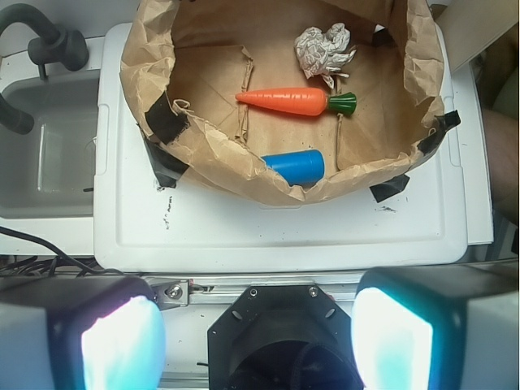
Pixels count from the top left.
Prompt: If the dark faucet and the carrot swapped places, on which side of the dark faucet would the carrot then be in the image, right or left?
Response: Left

Prompt: If I poke the left side of the dark faucet, as seen in the image, does it move closer to the blue cylinder seen at column 295, row 166?
Response: Yes

